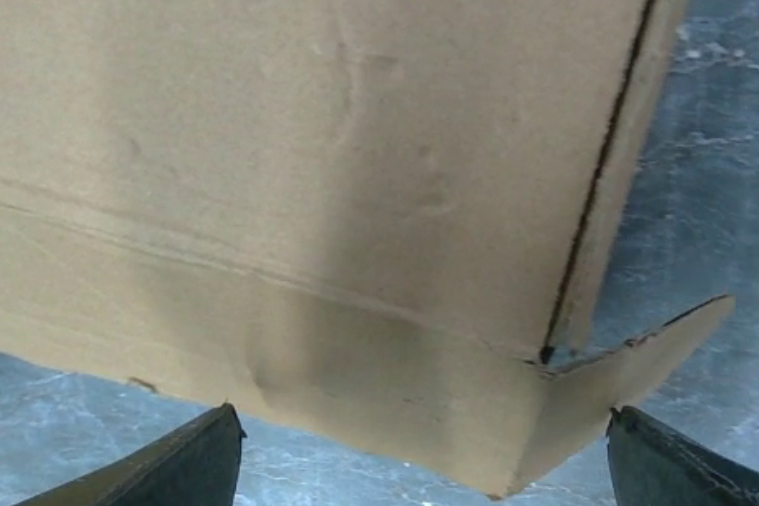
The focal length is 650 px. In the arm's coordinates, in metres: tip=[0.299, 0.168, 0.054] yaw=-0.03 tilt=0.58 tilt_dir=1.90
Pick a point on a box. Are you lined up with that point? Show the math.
Box: pixel (302, 185)
Spot straight below the gripper: (421, 423)
Gap right in the picture ≈ -0.016 m
Gap up in the picture ≈ 0.055 m
Picture right, in the arm's axes = (cos(yaw), sin(yaw)) = (cos(-0.03), sin(-0.03)) = (1.000, -0.030)
Picture up, in the arm's axes = (-sin(yaw), cos(yaw)) = (0.030, 1.000)
Move = gap right * picture right + gap up * picture up = -0.016 * (1.000, -0.030) + 0.055 * (0.030, 1.000) = (-0.014, 0.055) m
Target = tip + move = (0.299, 0.168) + (-0.014, 0.055) = (0.285, 0.223) m
Length of the move = sqrt((-0.014)^2 + 0.055^2) = 0.057 m
Lined up (within 0.02 m)? 0.057 >= 0.02, so no
